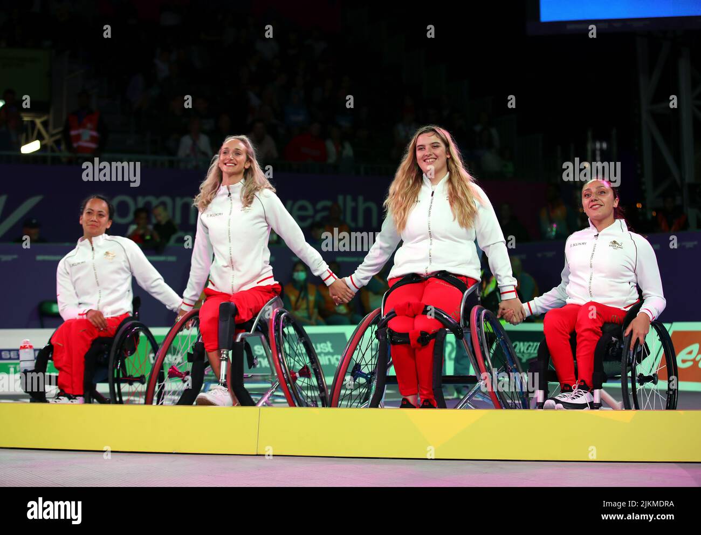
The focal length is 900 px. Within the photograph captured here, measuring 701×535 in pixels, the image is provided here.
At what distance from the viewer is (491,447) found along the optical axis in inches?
139

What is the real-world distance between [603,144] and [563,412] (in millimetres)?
10288

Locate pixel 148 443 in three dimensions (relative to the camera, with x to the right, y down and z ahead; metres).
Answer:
(-0.86, 0.75, 3.84)

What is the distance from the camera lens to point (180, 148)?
34.5 ft

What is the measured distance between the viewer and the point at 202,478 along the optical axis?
3143 millimetres

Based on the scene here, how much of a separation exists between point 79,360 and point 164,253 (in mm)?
4110

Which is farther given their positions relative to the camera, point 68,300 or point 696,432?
point 68,300

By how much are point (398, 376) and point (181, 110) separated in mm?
7838

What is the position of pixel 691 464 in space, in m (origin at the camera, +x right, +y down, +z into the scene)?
(1.31, 0.76, 3.47)

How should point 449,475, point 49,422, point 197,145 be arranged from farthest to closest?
point 197,145 > point 49,422 > point 449,475

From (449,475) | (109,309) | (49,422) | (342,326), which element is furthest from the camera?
(342,326)

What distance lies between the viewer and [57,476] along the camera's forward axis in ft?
10.6

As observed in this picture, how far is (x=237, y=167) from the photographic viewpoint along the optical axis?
16.2 feet

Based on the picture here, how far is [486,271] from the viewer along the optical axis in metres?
8.00

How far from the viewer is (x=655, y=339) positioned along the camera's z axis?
5.18 m

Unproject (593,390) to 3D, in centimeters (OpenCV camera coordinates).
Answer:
(119, 60, 442)

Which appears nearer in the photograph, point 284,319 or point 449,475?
point 449,475

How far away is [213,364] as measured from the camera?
4566 mm

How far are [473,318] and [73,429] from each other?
1.83 meters

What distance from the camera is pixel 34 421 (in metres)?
4.03

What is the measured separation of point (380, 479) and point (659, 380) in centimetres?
470

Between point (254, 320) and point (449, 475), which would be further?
point (254, 320)
